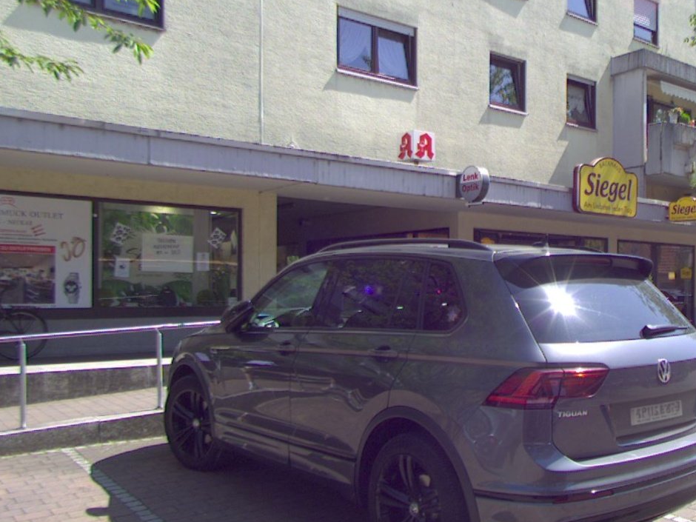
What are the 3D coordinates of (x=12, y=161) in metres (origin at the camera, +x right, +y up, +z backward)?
(-4.56, 1.30, -11.12)

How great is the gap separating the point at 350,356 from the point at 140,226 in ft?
32.6

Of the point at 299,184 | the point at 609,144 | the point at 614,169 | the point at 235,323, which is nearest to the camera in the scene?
the point at 235,323

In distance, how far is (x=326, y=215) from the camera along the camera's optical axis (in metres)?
21.1

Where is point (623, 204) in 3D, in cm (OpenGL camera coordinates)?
(607, 122, -1560)

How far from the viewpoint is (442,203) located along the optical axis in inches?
583

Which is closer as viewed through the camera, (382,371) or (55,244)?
(382,371)

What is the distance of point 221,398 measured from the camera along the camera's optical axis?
17.2 ft

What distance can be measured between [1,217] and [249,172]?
362 cm

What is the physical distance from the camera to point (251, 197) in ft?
44.6

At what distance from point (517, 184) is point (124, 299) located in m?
7.42

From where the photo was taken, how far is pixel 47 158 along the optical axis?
10737 millimetres

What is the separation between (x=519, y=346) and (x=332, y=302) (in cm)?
152

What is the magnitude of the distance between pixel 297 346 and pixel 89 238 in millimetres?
8641

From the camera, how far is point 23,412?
315 inches

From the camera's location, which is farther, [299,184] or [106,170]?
[299,184]

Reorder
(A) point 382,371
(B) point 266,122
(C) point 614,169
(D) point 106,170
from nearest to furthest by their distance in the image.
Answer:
1. (A) point 382,371
2. (D) point 106,170
3. (B) point 266,122
4. (C) point 614,169

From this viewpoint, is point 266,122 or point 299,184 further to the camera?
point 266,122

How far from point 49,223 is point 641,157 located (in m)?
13.6

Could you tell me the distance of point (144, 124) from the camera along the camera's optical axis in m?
12.7

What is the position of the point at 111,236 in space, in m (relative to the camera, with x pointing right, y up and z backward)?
(-3.70, 0.36, -12.50)

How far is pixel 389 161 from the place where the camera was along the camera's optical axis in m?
12.5

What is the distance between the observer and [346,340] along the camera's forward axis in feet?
13.3
